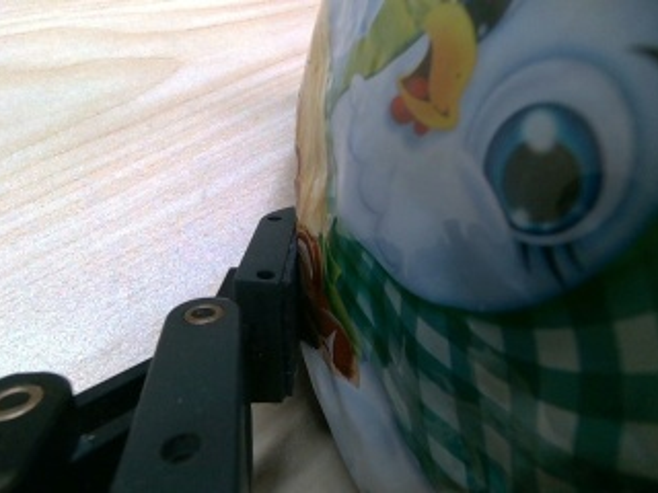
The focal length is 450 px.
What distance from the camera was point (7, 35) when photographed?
0.14m

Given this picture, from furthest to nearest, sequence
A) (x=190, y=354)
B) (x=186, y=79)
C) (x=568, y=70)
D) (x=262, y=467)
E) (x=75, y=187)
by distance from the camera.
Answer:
(x=186, y=79) > (x=75, y=187) > (x=262, y=467) > (x=190, y=354) > (x=568, y=70)

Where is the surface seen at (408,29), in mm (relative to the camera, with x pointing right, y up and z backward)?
(11, 31, -63)

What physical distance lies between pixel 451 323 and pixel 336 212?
3.0cm

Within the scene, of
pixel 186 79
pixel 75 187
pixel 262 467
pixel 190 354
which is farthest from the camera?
pixel 186 79

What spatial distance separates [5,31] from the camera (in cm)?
14.0

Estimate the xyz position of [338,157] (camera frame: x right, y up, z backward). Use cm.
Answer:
(0.2, 1.6, -7.9)

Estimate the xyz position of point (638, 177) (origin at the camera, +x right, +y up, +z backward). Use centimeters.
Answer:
(3.0, 0.7, -4.2)

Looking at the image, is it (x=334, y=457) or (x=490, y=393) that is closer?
(x=490, y=393)

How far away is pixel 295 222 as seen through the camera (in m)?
0.10

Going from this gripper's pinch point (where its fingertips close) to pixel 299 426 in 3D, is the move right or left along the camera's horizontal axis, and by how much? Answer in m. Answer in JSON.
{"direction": "left", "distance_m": 0.021}

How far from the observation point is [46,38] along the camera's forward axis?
5.63 inches

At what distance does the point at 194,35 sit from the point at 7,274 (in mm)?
102

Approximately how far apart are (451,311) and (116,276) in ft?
0.27

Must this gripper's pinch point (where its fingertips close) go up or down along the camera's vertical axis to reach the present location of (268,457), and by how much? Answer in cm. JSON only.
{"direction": "down", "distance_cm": 4.2}

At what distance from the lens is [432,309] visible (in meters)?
0.06

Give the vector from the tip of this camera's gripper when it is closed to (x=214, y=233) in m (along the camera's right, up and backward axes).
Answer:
(-0.045, 0.006, -0.009)

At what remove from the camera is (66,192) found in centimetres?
11.6

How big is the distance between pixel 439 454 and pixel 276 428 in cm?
3.8

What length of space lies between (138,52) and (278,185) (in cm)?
6.8

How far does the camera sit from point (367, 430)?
0.08 m

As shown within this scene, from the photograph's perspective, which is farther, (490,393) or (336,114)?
(336,114)

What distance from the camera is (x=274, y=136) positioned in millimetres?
144

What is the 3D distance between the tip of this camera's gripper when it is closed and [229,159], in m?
0.06

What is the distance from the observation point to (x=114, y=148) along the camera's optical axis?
0.415 ft

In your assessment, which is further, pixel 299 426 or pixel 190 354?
pixel 299 426
